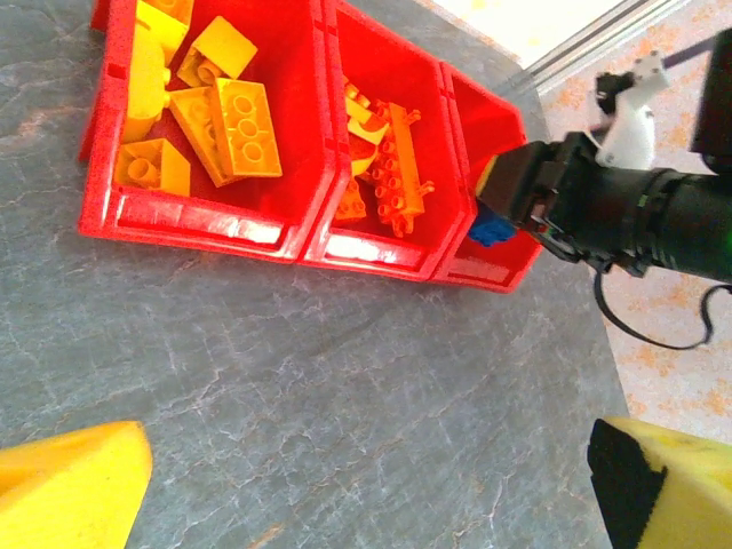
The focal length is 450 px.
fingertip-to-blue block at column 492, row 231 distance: 11.7 inches
